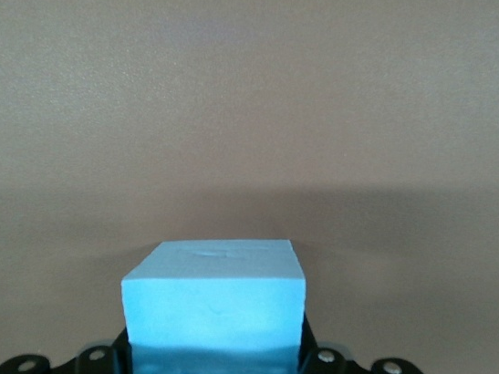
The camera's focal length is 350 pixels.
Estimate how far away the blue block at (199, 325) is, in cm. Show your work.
True size ≈ 5.8 cm
Endpoints: (127, 325), (301, 325)
Size in pixels = 301 - 127 = 174 px
Distance from the camera = focal length · true size / size in pixels = 350 · 5.8 / 174 = 11.7 cm
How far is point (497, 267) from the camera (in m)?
0.177
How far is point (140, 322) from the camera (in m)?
0.115
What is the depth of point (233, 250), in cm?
14.9
